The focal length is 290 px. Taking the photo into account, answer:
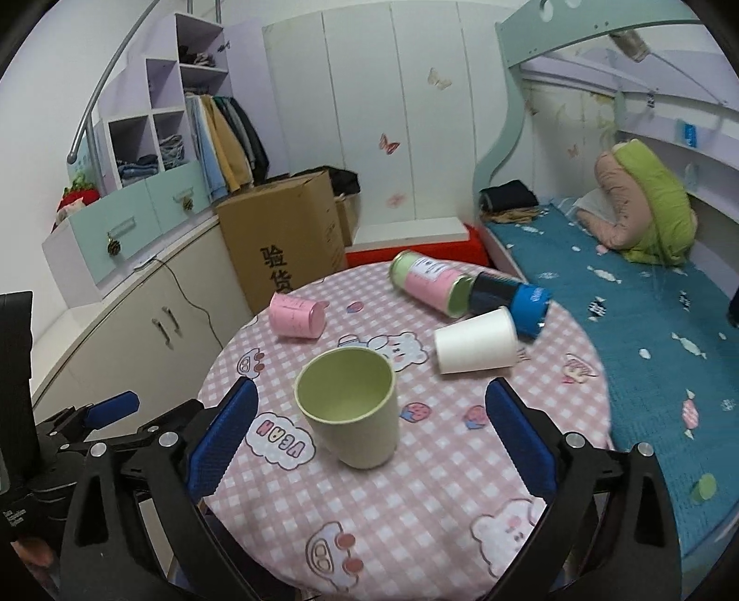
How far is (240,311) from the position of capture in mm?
1266

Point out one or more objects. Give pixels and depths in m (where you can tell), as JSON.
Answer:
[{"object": "white paper cup", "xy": [476, 341], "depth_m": 0.295}, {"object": "pale green plastic cup", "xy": [354, 407], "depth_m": 0.265}, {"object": "pink paper cup", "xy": [296, 315], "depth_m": 0.402}, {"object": "blue cap", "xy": [530, 309], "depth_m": 0.322}, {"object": "teal patterned cover", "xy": [650, 304]}, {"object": "pink checked cartoon tablecloth", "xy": [416, 486], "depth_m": 0.222}]

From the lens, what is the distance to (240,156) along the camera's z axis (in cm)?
120.2

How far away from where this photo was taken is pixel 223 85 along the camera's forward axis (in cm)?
121.7

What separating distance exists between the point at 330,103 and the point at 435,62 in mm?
661

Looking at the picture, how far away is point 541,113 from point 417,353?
1.793 m

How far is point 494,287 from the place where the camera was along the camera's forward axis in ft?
1.181

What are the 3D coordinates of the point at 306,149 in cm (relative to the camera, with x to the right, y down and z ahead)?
(-37.9, -90.5, 154.1)

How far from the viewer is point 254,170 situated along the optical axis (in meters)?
1.411

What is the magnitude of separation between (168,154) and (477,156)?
1652 mm

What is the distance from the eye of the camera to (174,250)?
0.853 meters

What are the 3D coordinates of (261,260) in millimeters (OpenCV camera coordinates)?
(-465, -172, 1180)

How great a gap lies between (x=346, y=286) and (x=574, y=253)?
1.114 m

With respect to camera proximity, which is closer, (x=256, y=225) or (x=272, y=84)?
(x=256, y=225)

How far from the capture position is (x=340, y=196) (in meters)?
1.433

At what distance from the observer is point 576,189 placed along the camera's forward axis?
147.5 cm

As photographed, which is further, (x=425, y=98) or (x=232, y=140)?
(x=425, y=98)

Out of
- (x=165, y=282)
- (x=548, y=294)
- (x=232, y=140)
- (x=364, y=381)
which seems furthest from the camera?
(x=232, y=140)
